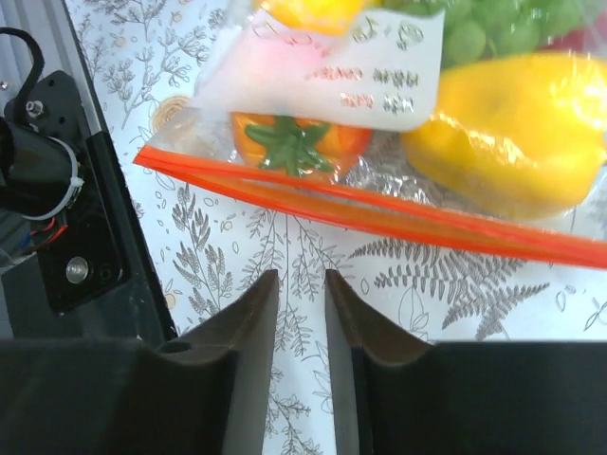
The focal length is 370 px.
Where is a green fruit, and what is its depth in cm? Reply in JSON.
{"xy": [467, 40], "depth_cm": 16.5}
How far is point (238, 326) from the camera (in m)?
0.09
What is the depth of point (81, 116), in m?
0.30
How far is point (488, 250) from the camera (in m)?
0.16
